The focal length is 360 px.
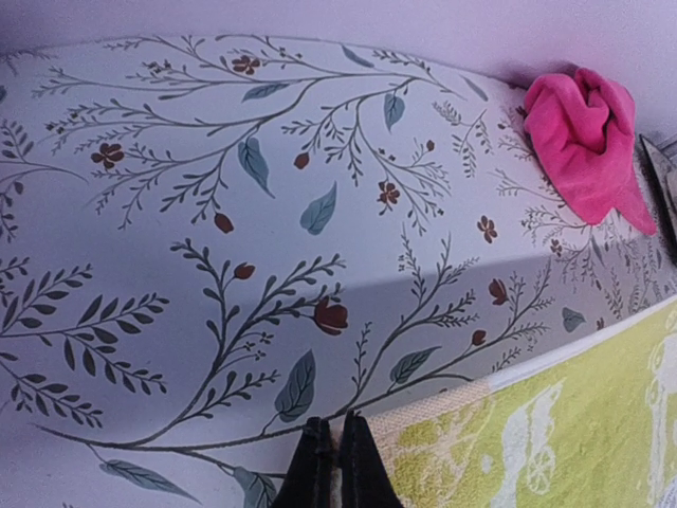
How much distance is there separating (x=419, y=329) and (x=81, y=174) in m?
0.18

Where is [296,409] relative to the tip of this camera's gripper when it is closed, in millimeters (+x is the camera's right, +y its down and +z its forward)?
(-16, 14, 45)

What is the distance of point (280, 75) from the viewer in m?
0.19

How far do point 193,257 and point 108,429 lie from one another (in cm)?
8.0

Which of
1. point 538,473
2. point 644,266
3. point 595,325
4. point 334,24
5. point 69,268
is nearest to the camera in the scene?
point 69,268

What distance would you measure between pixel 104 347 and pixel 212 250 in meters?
0.06

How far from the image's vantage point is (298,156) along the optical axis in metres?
0.18

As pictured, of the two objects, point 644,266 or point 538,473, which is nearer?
point 538,473

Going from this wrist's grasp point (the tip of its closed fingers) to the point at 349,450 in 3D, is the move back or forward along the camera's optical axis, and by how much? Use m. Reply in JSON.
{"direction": "back", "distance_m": 0.019}

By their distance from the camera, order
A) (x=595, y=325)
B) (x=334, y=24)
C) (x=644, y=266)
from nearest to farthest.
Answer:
(x=334, y=24) → (x=595, y=325) → (x=644, y=266)

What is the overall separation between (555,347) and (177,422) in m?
0.22

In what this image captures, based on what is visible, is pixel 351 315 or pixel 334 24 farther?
pixel 334 24

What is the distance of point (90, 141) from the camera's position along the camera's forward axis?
140 millimetres

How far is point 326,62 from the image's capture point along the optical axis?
20.6 cm

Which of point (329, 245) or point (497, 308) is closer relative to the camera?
point (329, 245)

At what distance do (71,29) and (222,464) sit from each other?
23.7 cm

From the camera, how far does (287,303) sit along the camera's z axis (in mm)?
152

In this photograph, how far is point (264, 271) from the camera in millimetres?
152

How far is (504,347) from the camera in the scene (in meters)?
0.19

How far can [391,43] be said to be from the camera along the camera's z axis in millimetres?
230

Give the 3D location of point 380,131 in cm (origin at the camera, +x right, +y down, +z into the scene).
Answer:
(2.6, -6.8, 20.2)

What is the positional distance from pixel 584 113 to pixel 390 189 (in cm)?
17.2

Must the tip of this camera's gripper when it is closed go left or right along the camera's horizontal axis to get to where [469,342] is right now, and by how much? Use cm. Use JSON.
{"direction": "right", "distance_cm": 7.1}

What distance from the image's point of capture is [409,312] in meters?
0.17

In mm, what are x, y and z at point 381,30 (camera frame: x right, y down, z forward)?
(32, -149, 214)

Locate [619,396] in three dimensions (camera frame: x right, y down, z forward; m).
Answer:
(0.230, 0.120, 0.213)

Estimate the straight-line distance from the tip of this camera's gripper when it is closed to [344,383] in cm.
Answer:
5.6
